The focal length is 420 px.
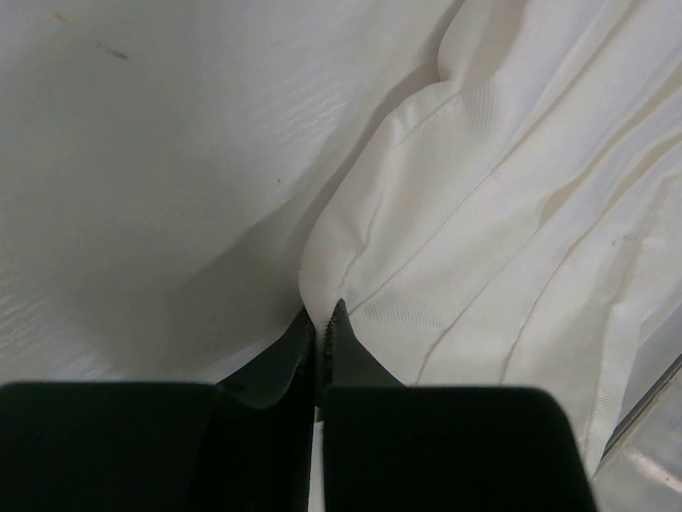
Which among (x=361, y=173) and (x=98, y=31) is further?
(x=361, y=173)

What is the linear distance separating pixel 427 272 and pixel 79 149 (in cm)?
13.2

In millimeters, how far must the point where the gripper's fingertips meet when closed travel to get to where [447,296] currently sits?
70

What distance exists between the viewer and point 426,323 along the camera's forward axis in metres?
0.193

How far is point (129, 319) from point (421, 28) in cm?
12.7

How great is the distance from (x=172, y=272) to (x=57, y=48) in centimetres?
6.0

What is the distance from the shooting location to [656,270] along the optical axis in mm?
304

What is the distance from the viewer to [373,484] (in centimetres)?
2.9

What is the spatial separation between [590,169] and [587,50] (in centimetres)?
6.0

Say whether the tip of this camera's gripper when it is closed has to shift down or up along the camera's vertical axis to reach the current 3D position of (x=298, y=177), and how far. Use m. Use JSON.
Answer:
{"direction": "up", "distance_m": 0.042}

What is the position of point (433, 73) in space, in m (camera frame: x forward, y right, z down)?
(0.144, 0.032, -0.065)

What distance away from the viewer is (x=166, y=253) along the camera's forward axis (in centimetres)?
11.8

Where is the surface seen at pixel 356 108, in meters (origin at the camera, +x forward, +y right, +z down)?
(0.132, 0.005, -0.048)

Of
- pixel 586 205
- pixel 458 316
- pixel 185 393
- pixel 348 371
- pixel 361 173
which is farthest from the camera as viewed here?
pixel 586 205

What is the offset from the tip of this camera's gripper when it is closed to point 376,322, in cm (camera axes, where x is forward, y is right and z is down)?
(2.5, 2.1, 0.9)

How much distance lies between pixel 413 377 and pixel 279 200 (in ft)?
0.385

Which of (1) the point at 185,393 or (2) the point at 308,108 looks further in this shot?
(2) the point at 308,108

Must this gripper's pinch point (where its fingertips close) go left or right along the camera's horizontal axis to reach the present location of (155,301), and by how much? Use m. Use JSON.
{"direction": "left", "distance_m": 0.048}

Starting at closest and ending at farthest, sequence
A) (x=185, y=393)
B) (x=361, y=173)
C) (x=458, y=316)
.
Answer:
(x=185, y=393), (x=361, y=173), (x=458, y=316)

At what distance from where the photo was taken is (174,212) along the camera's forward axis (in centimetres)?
11.5

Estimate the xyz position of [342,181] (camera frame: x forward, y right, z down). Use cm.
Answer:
(13.9, 0.1, -2.6)

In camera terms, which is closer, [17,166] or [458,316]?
[17,166]

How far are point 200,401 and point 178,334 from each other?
103 mm

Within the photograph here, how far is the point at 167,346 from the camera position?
12.7cm

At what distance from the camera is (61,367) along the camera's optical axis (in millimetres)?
113

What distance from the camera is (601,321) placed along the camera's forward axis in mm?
293

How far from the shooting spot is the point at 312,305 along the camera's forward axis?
0.452 feet
